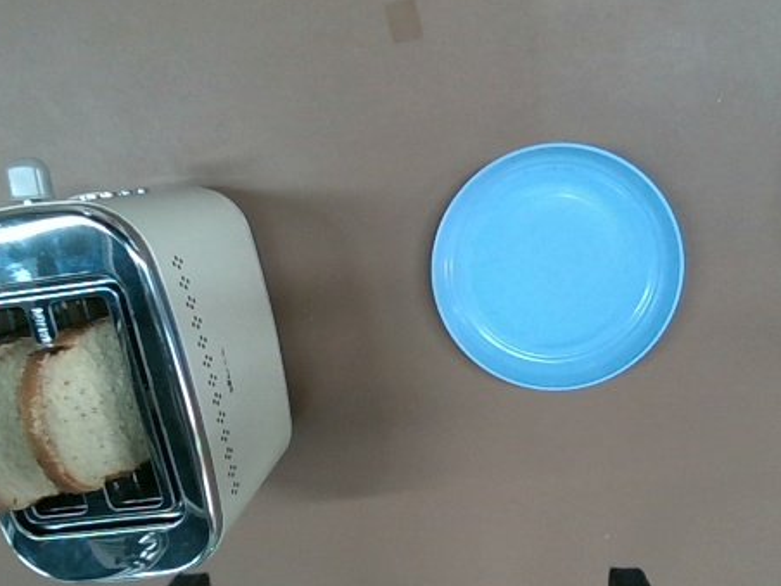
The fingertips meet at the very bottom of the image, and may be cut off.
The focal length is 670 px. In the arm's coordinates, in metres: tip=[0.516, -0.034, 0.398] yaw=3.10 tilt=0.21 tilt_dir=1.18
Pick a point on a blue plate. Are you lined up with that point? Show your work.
Blue plate: pixel (558, 267)
Going straight down, the gripper lands at: (478, 266)
Error right in the image ≈ 0.065 m
Error up in the image ≈ -0.001 m
Image right, in the arm's axes = (cos(yaw), sin(yaw)) = (cos(3.10), sin(3.10)) = (-0.999, 0.042)
Image up, in the arm's axes = (-sin(yaw), cos(yaw)) = (-0.042, -0.999)
Move = error right × image right + error up × image up = 0.065 × (-0.999, 0.042) + (-0.001) × (-0.042, -0.999) = (-0.065, 0.004) m
Target = tip + move = (0.516, -0.034) + (-0.065, 0.004) = (0.451, -0.030) m
Distance to move = √((-0.065)² + 0.004²) = 0.065 m
Lined up (within 0.02 m)? 0.065 ≥ 0.02, so no
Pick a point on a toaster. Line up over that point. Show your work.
Toaster: pixel (218, 369)
Going straight down, the gripper lands at: (478, 266)
Error right in the image ≈ -0.170 m
Error up in the image ≈ -0.043 m
Image right, in the arm's axes = (cos(yaw), sin(yaw)) = (cos(3.10), sin(3.10)) = (-0.999, 0.042)
Image up, in the arm's axes = (-sin(yaw), cos(yaw)) = (-0.042, -0.999)
Move = error right × image right + error up × image up = -0.170 × (-0.999, 0.042) + (-0.043) × (-0.042, -0.999) = (0.172, 0.036) m
Target = tip + move = (0.516, -0.034) + (0.172, 0.036) = (0.688, 0.002) m
Distance to move = √(0.172² + 0.036²) = 0.176 m
Lined up already (within 0.02 m)? 0.176 ≥ 0.02, so no
